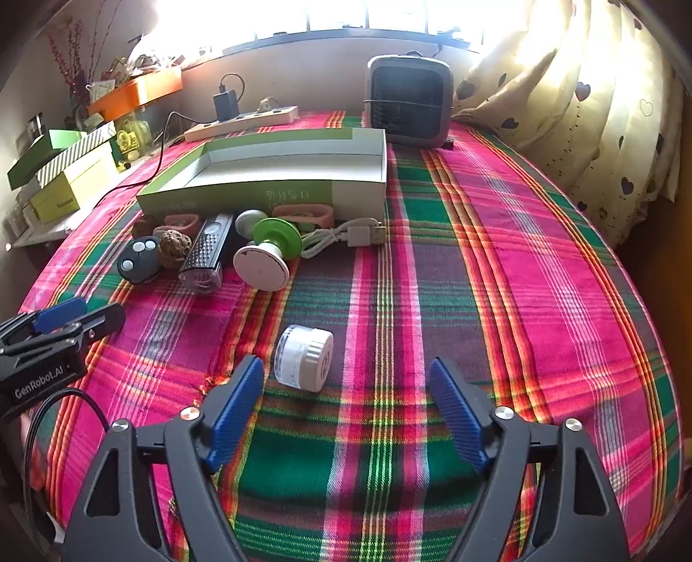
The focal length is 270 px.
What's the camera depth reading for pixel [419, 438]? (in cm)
roughly 9.8 cm

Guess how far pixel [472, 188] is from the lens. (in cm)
roughly 24.2 cm

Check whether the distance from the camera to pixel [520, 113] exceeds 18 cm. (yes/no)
yes

